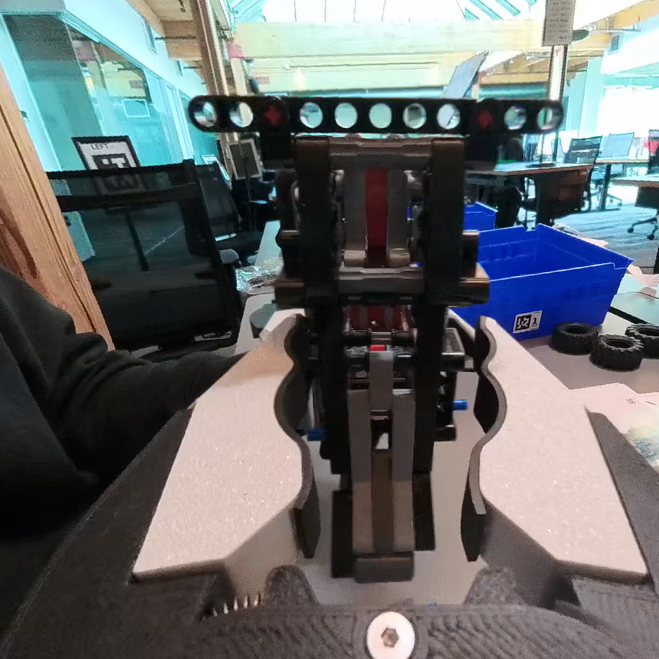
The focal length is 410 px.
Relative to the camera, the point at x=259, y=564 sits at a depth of 0.067 m.
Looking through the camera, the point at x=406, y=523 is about 0.140 m away.
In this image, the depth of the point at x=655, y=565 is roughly 0.052 m.
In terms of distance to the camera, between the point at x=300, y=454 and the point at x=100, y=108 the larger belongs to the point at x=100, y=108.
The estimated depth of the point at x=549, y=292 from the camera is 0.500 m.
